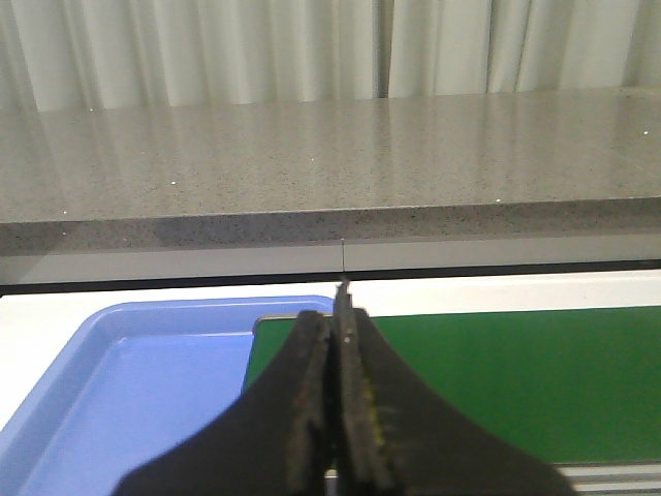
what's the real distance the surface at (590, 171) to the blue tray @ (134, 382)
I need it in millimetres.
~575 mm
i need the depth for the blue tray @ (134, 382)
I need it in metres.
Somewhere near 0.466 m.
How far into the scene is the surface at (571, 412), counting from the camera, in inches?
12.8 in or so.
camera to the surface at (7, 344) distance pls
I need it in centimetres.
52.7 cm from the camera.
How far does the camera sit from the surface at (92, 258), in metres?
Estimated at 0.603 m.
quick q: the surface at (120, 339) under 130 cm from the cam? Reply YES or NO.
YES.
